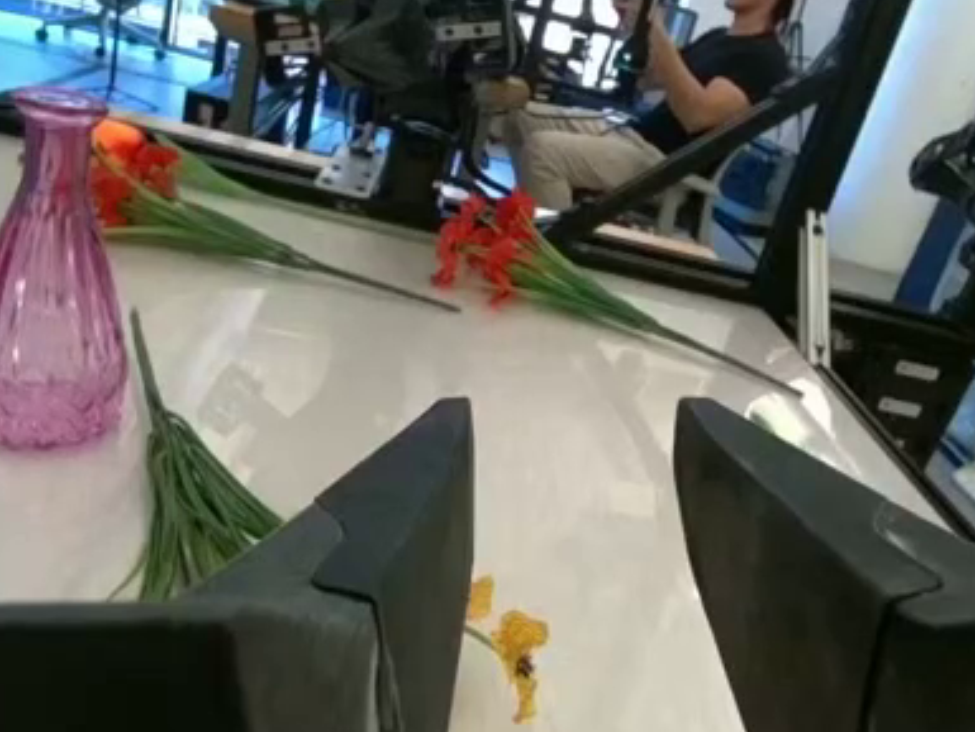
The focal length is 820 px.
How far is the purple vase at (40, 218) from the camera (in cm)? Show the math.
Real size ≈ 14.5 cm
Edge pixels: (40, 89), (40, 447)
Apparent size = 447 - 89 = 358 px
Distance = focal length * real size / apparent size = 820 * 14.5 / 358 = 33.2 cm
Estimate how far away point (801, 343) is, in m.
0.72
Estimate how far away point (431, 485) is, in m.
0.08
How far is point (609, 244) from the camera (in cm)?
81.8
